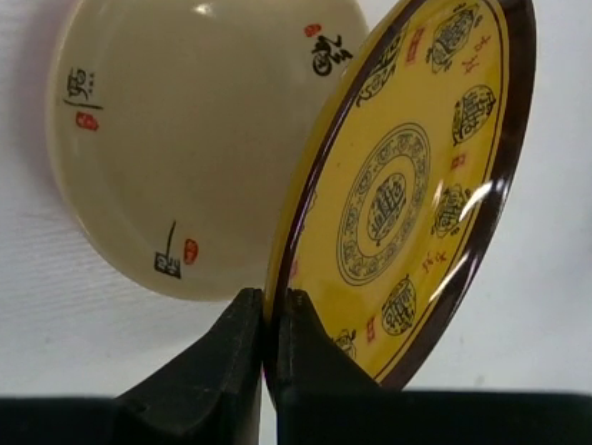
Along the camera's viewing axis, pixel (x=278, y=46) is 0.241 m out.
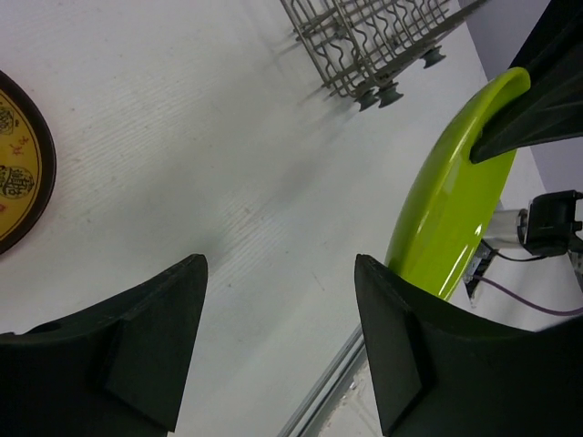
Along the camera's viewing axis, pixel (x=202, y=411) is 0.330 m out.
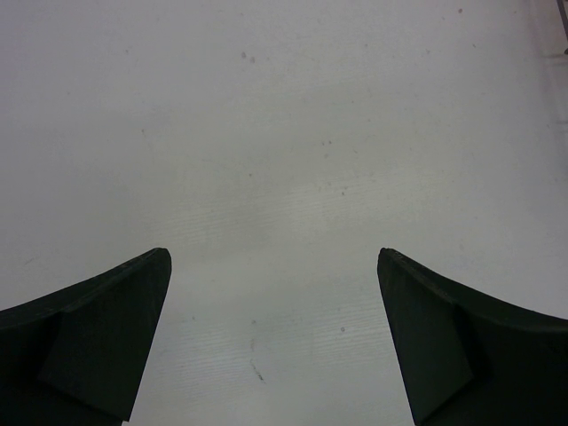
Along the camera's viewing axis, pixel (x=477, y=202) is 0.385 m out.
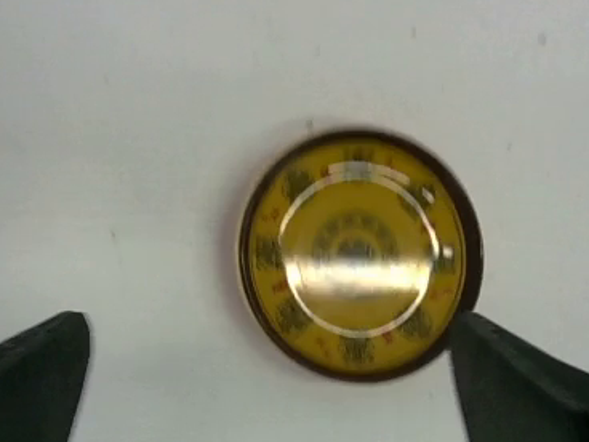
Along the camera's viewing axis, pixel (x=573, y=293) is 0.428 m out.
